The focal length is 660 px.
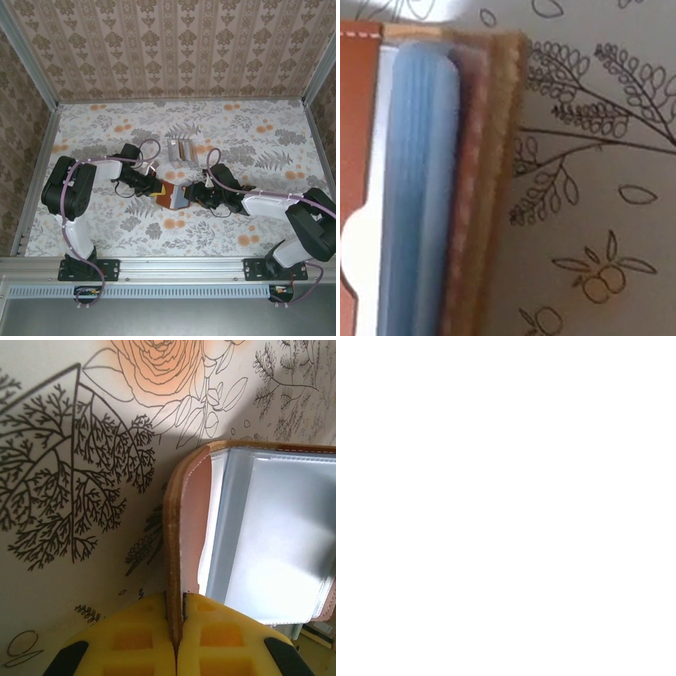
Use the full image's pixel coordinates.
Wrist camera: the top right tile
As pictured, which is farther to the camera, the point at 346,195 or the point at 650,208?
the point at 346,195

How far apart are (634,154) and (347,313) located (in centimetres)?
7.8

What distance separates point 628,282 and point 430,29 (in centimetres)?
6.4

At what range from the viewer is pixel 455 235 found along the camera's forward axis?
10.6cm

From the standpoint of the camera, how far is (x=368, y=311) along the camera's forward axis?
0.151 metres

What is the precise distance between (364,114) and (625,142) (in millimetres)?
59

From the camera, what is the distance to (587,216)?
12.2cm

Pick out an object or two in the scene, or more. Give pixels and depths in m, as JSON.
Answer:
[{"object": "light blue card", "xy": [425, 176], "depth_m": 0.107}]

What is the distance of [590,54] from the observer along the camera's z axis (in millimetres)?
120

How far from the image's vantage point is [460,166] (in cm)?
10.7

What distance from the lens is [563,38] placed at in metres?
0.123

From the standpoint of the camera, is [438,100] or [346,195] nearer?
[438,100]

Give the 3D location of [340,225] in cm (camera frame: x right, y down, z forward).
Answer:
(-3.9, 1.3, 15.0)

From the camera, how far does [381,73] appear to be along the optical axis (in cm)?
14.3

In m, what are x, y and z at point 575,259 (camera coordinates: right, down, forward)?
(0.012, 0.017, 0.124)

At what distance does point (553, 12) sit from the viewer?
0.405 feet
